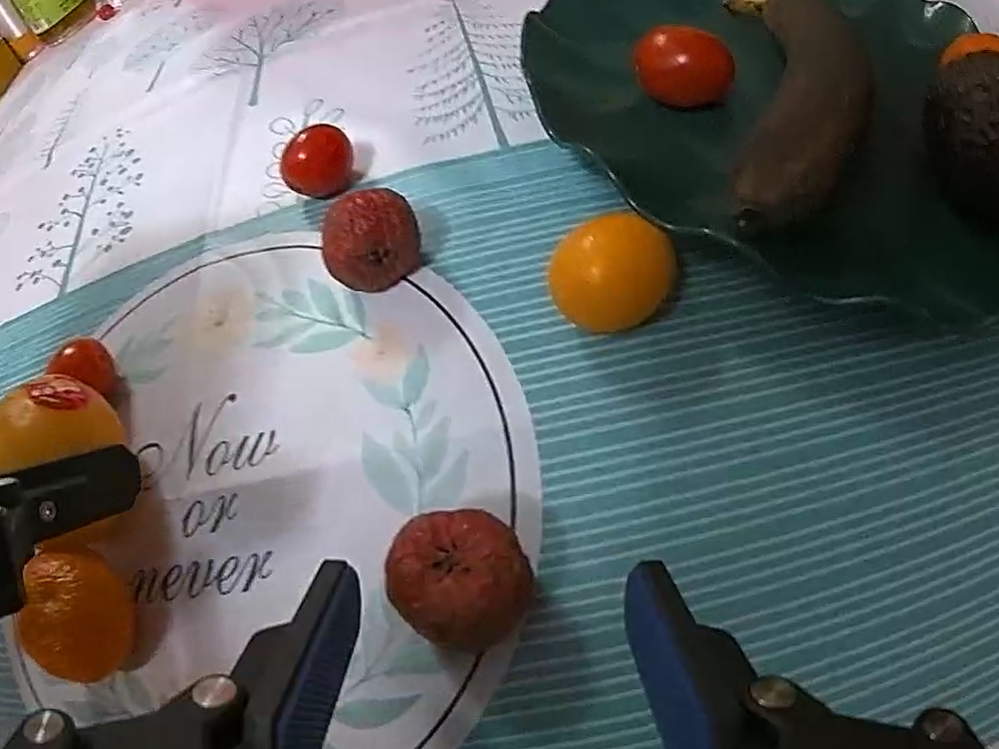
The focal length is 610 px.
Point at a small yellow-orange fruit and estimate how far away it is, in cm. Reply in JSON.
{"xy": [612, 273], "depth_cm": 14.5}
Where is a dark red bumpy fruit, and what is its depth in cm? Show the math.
Pixel: (457, 579)
Edges: (407, 523), (515, 631)
Apparent size = √((515 - 407)² + (631 - 523)²) = 153 px
Physical size ≈ 3.2 cm
Distance = focal length · physical size / apparent size = 610 · 3.2 / 153 = 12.8 cm
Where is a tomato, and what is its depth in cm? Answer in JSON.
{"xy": [684, 66], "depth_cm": 17.7}
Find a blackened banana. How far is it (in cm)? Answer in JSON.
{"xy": [804, 114], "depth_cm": 14.5}
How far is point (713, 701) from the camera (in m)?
0.072
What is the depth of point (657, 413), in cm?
15.4
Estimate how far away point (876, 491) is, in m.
0.135
